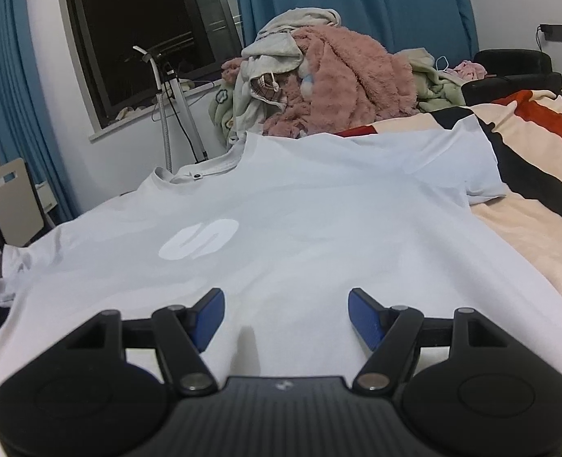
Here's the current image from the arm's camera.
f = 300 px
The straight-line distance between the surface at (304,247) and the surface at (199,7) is 174.7 centimeters.
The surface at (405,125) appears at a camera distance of 47.7 centimeters.
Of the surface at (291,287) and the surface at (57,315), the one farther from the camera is the surface at (57,315).
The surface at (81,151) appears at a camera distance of 148.6 centimeters.
